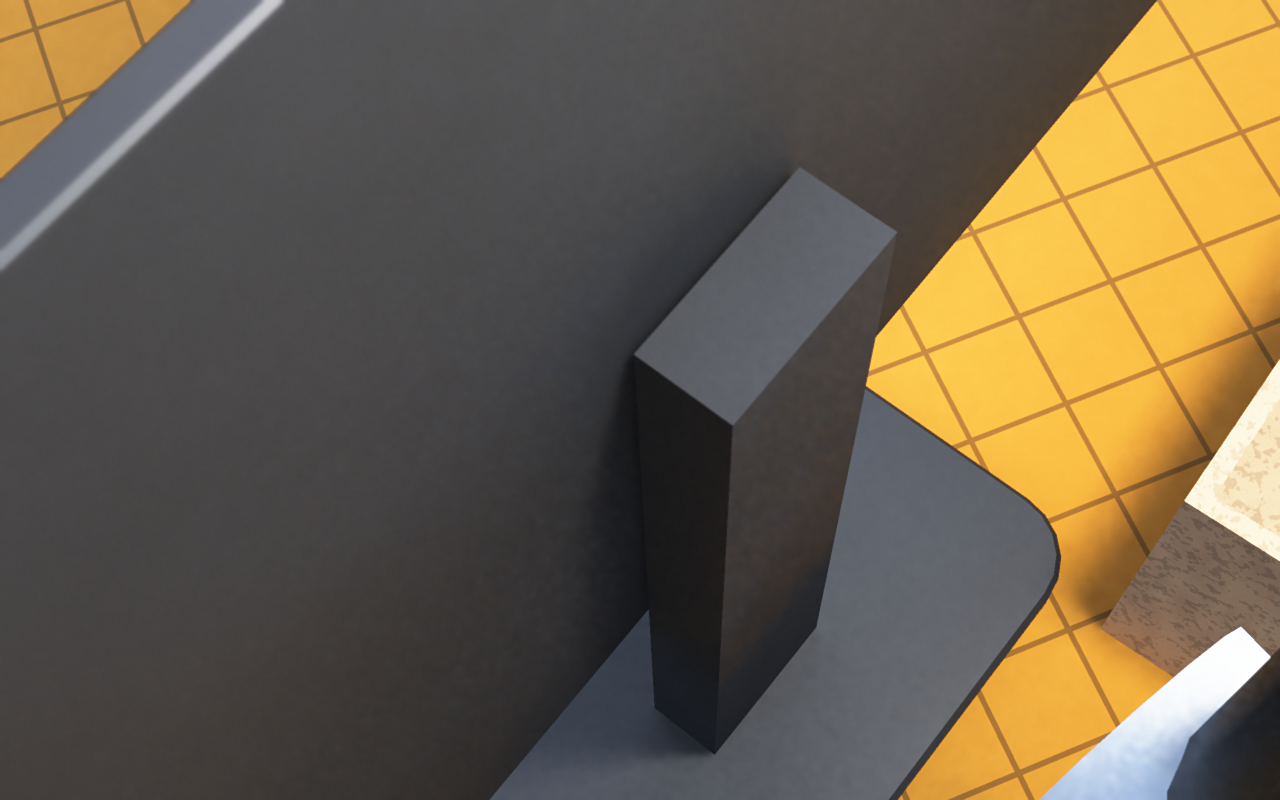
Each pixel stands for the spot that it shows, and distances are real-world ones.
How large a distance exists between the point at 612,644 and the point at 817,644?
127mm

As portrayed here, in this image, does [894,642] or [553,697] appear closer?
[553,697]

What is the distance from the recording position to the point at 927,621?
25.20 inches

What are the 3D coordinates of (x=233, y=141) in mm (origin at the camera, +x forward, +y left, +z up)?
(218, 46, 29)

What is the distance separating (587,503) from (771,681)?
22.2cm

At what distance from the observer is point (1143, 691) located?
2.096 ft

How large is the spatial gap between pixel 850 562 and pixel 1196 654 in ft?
0.379

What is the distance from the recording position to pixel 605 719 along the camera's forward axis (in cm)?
62.9

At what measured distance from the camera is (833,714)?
628 mm

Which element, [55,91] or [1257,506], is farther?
[55,91]

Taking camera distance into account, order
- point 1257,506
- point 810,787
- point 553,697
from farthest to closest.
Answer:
1. point 1257,506
2. point 810,787
3. point 553,697

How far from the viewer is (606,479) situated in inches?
16.82

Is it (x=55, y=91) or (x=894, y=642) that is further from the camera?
(x=55, y=91)

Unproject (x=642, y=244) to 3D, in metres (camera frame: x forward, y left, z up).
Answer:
(0.354, 0.000, 0.029)

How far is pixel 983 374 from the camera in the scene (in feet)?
2.255

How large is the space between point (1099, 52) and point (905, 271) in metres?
0.105

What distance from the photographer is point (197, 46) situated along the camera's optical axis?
206 millimetres

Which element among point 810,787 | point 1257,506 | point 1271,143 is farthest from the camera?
point 1271,143

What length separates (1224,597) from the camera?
570mm

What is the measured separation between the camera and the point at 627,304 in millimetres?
367

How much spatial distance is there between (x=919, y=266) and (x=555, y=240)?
10.49 inches

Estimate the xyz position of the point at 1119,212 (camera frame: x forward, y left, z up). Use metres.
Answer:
(0.713, -0.178, 0.070)

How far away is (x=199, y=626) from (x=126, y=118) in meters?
0.110
